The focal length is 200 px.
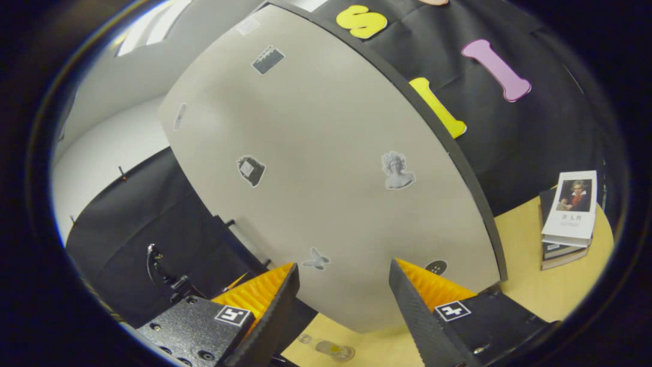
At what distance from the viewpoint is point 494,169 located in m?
0.495

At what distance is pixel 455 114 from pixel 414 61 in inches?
11.06

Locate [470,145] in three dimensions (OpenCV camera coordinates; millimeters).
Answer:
(502, -158, 528)

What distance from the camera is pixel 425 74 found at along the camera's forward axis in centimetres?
53.5

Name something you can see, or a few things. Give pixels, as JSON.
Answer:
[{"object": "smooth grey door", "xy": [324, 166]}]

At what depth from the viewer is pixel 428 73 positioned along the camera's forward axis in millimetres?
526

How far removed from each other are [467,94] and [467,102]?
0.035 m

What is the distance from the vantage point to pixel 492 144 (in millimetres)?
475

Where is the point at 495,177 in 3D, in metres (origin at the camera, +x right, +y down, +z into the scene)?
(0.611, -0.032, 0.499)

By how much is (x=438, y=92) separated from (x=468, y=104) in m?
0.118

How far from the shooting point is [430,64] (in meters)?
0.505

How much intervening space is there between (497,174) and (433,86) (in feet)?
1.416

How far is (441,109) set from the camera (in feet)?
1.797

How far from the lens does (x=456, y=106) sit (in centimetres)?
51.5

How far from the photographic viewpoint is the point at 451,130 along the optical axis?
55.2 cm
